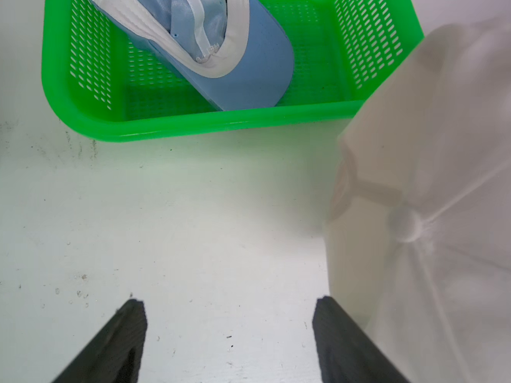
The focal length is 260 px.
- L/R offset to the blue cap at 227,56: Left 0.6 cm.
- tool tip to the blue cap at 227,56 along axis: 29.8 cm.
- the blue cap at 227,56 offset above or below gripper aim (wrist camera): Up 5.3 cm.
